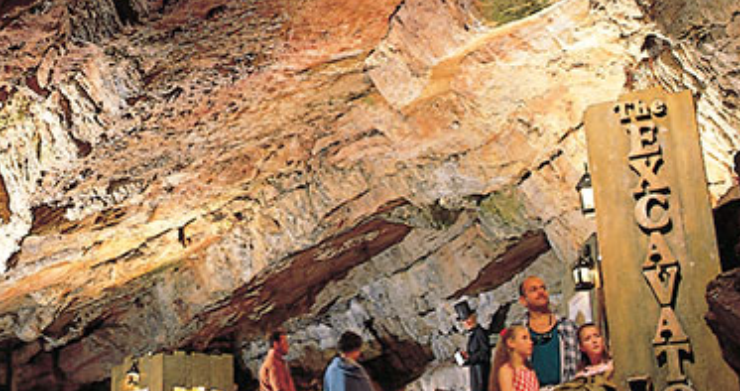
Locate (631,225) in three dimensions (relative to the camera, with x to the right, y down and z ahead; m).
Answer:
(2.02, 0.24, 7.97)

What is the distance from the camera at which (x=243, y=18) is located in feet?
29.0

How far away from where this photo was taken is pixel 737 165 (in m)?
4.13

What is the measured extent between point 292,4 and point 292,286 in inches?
382

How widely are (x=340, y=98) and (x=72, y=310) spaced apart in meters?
8.59

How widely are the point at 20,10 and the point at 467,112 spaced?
5327mm

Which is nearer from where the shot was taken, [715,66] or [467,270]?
[715,66]

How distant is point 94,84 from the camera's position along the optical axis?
9515 millimetres

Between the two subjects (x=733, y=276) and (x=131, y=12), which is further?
(x=131, y=12)

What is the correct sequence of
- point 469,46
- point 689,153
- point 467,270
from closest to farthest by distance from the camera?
point 689,153 → point 469,46 → point 467,270

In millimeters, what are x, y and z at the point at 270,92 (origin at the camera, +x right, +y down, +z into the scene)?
(-1060, -1097, 10627)

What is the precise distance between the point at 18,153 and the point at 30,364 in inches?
436

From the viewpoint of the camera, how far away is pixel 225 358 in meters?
17.5

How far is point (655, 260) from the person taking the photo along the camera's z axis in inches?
308

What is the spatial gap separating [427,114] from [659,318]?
478cm

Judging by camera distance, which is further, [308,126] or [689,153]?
[308,126]

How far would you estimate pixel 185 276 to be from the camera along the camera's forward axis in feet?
56.0

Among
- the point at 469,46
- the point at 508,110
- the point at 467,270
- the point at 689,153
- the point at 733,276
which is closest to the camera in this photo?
the point at 733,276

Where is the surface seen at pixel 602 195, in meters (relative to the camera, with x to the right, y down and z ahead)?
(1.83, 0.00, 8.15)

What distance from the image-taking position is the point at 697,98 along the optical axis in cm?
982

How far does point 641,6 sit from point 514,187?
518 centimetres

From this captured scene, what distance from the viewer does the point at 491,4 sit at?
9.01 metres

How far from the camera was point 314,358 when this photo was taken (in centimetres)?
2016
